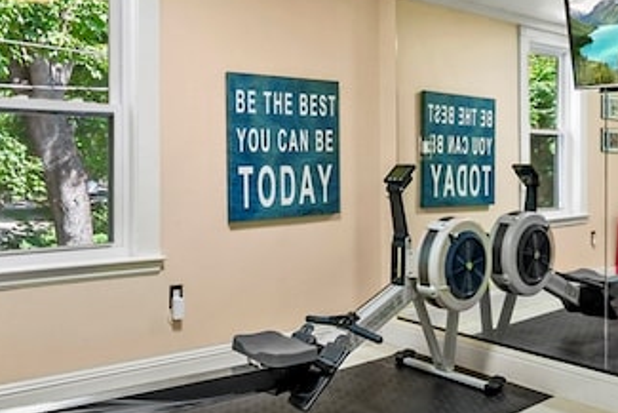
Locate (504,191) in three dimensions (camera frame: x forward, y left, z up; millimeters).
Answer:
(4459, -1325, 114)

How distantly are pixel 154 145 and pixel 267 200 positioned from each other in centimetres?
86

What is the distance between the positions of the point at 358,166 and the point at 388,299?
1.27 meters

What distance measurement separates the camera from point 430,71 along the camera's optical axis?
461 centimetres

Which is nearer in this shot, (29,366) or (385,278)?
(29,366)

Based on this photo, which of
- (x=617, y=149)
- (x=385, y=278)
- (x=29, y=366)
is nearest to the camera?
(x=29, y=366)

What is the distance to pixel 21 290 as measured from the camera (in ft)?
10.5

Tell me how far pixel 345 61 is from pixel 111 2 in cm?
174

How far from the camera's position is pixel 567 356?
377 centimetres

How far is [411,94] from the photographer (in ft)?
15.3

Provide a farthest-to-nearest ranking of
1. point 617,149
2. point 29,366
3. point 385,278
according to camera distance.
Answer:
point 385,278
point 617,149
point 29,366

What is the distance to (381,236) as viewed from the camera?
16.0ft

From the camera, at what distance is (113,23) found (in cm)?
355

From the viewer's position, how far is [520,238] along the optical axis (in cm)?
401

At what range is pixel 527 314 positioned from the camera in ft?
13.5

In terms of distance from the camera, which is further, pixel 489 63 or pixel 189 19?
pixel 489 63

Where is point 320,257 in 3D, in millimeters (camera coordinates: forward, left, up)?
(4492, -70, -351)

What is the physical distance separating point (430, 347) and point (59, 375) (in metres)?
2.16

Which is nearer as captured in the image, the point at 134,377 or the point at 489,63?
the point at 134,377

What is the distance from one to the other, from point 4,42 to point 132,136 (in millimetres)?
834

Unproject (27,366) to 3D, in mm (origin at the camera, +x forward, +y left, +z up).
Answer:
(3270, 1473, -830)

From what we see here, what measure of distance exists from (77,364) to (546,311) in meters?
2.83

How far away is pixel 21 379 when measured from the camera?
10.7 feet
